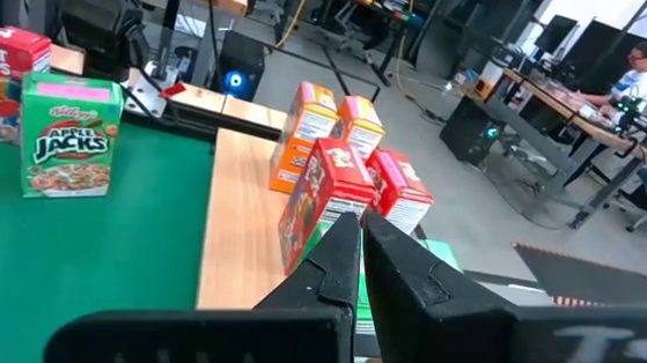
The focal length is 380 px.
1. Give me the range from the camera to point (399,251). Tell me briefly.
Its depth is about 0.08 meters.
2. Point (329,26) farther than point (115,64) by? Tell me briefly.
It's 3.68 meters farther away.
3. Kindly provide the distance between point (115,64) and point (605,189). Tell me briefly.
Around 3.58 meters, point to point.
